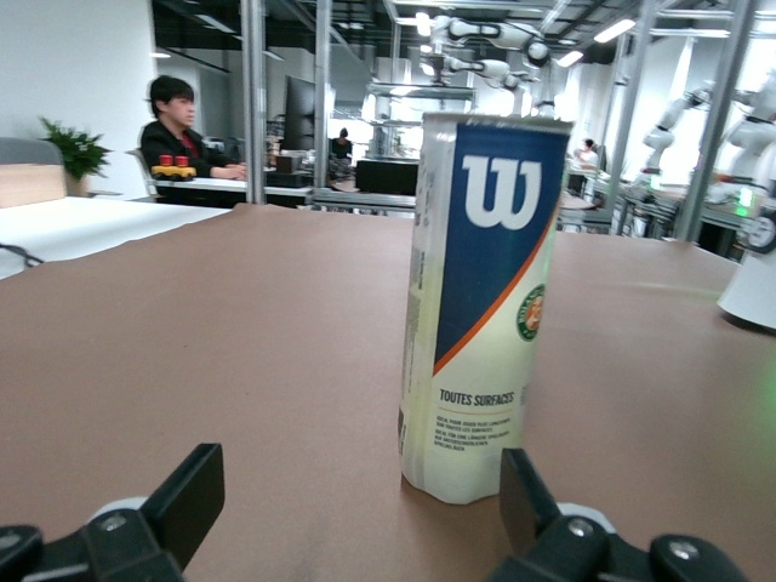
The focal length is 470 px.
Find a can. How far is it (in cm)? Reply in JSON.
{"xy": [491, 170], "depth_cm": 20.8}
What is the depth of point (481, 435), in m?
0.25
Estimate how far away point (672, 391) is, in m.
0.42
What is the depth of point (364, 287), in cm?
66.4
